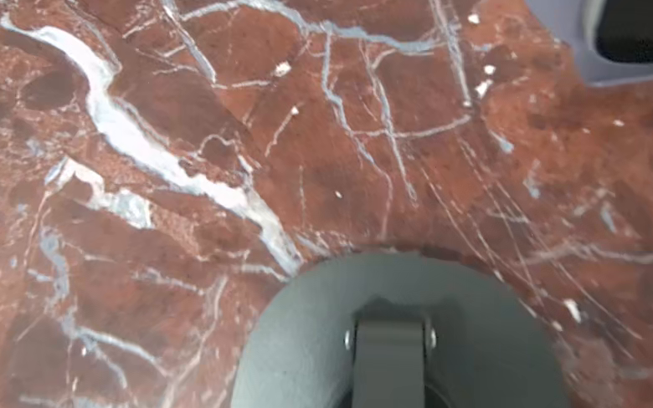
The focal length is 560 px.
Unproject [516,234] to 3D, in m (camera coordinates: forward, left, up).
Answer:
(0.148, -0.051, -0.007)

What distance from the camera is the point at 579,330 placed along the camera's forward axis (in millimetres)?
141

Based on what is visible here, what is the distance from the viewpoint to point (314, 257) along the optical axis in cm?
15.8

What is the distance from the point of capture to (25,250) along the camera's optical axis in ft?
0.575

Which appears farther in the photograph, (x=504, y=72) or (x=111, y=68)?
(x=111, y=68)

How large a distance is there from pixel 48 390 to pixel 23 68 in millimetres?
93

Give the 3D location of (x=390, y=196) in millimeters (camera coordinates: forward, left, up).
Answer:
(156, -18, 3)

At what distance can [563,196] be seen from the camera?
14.7 centimetres

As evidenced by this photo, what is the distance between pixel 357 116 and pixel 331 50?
0.021m

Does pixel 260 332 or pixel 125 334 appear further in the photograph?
pixel 125 334

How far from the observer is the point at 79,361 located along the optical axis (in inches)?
6.55

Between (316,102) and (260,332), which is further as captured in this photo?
(316,102)

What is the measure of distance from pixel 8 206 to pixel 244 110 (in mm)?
76

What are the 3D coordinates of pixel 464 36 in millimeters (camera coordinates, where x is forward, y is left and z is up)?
(160, -41, 46)

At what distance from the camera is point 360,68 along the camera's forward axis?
164mm

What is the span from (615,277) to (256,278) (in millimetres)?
95

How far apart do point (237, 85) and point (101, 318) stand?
0.072 m

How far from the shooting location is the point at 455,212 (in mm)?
152

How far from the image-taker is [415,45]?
16.2cm

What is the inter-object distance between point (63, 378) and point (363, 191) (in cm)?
9.5

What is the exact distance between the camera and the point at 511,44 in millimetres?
157
